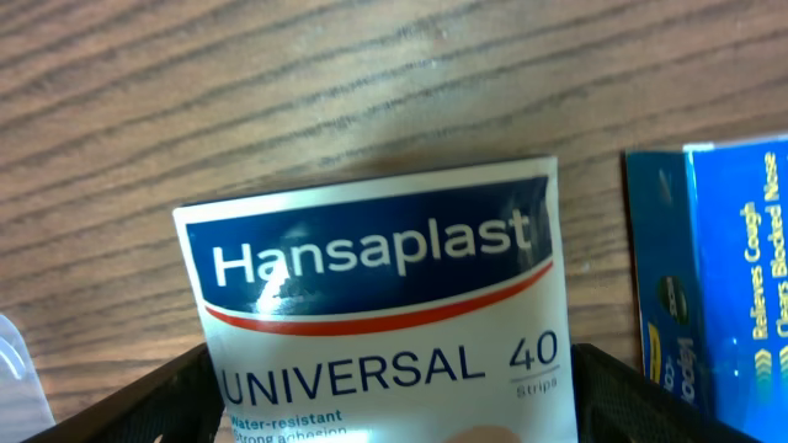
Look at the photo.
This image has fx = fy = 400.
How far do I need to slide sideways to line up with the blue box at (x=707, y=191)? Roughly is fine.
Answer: right by 7 cm
